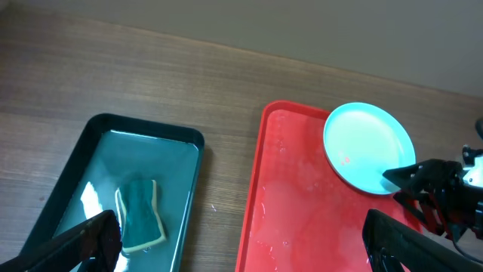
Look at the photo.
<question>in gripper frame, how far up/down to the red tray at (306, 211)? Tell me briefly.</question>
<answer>Shift 21.6 cm down.</answer>
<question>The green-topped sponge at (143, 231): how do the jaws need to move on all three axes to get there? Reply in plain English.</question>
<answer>Should be 13.0 cm to the left, 18.4 cm down and 16.5 cm forward.</answer>
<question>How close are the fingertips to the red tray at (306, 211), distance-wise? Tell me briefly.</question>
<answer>The red tray at (306, 211) is 33.7 cm away.</answer>
